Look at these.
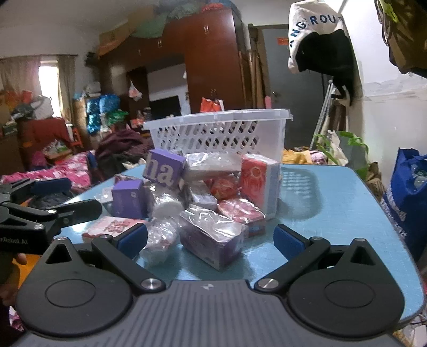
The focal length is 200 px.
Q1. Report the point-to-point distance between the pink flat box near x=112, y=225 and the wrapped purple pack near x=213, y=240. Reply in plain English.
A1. Going straight from the pink flat box near x=112, y=225 to the wrapped purple pack near x=213, y=240 covers 4.9 in.

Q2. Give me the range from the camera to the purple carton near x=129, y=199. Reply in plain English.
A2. The purple carton near x=129, y=199 lies at roughly 9.7 in from the camera.

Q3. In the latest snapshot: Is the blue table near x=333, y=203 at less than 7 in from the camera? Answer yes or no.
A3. no

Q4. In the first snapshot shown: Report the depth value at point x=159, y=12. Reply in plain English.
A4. The camera sees point x=159, y=12 at a depth of 89.3 in.

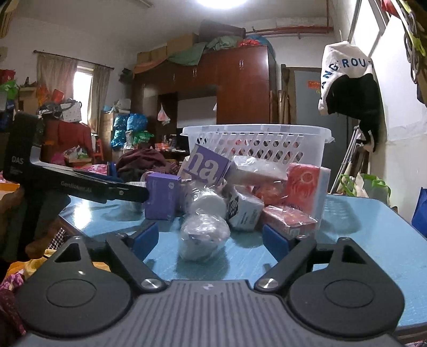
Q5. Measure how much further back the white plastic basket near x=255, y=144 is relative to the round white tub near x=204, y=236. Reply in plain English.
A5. The depth of the white plastic basket near x=255, y=144 minus the depth of the round white tub near x=204, y=236 comes out to 7.2 in.

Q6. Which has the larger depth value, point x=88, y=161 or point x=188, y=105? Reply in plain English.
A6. Between point x=88, y=161 and point x=188, y=105, the greater distance from the camera belongs to point x=188, y=105.

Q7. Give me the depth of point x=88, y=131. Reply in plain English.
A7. The range from the camera to point x=88, y=131 is 112.8 in.

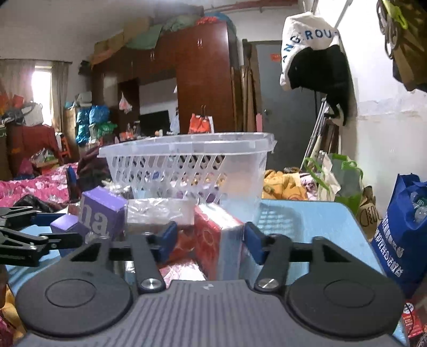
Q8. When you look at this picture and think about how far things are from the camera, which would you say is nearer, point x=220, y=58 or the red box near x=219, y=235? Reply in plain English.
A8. Of point x=220, y=58 and the red box near x=219, y=235, nearest the camera position is the red box near x=219, y=235.

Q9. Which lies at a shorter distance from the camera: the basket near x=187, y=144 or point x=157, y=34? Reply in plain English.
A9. Comparing how far the basket near x=187, y=144 and point x=157, y=34 are from the camera, the nearer is the basket near x=187, y=144.

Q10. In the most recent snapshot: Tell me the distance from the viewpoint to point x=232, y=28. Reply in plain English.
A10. The picture puts point x=232, y=28 at a depth of 92.8 in.

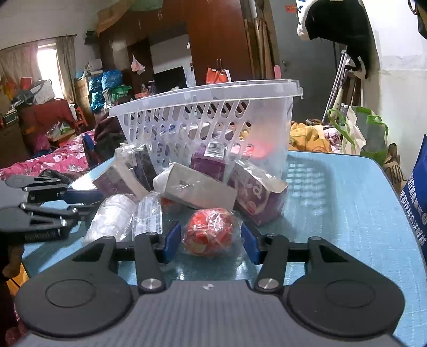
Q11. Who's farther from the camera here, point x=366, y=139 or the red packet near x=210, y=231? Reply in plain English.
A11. Comparing point x=366, y=139 with the red packet near x=210, y=231, the object at greater depth is point x=366, y=139.

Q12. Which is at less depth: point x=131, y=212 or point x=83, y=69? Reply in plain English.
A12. When point x=131, y=212 and point x=83, y=69 are compared by distance to the camera, the closer is point x=131, y=212.

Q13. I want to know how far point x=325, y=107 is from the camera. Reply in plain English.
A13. Point x=325, y=107 lies at roughly 86.2 in from the camera.

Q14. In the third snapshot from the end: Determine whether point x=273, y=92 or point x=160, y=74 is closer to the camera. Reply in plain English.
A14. Of point x=273, y=92 and point x=160, y=74, the shallower in depth is point x=273, y=92.

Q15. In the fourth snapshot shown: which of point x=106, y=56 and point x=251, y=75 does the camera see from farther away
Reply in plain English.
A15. Of point x=106, y=56 and point x=251, y=75, the one with the larger depth is point x=106, y=56.

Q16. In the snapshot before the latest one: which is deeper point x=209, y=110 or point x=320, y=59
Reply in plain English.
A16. Of point x=209, y=110 and point x=320, y=59, the more remote from the camera is point x=209, y=110.

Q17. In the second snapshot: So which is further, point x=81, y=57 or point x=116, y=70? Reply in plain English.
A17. Checking point x=81, y=57 against point x=116, y=70, the farther from the camera turns out to be point x=116, y=70.

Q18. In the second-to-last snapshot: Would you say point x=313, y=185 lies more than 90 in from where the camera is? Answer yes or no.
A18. no

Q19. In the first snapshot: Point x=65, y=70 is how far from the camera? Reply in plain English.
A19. Point x=65, y=70 has a depth from the camera of 103.2 in.

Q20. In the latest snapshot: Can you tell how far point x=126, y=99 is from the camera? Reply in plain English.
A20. Point x=126, y=99 lies at roughly 111.5 in from the camera.

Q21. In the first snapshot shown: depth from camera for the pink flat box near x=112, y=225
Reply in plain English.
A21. The camera depth at the pink flat box near x=112, y=225 is 8.0 in.

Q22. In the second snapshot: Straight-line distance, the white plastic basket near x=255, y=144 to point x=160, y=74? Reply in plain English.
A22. The white plastic basket near x=255, y=144 and point x=160, y=74 are 138.2 in apart.

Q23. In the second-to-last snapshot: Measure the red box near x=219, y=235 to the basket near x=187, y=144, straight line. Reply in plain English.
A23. Measured in 3D, the distance from the red box near x=219, y=235 to the basket near x=187, y=144 is 5.2 in.

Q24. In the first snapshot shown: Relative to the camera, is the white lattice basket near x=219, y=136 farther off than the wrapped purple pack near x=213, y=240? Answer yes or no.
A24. yes

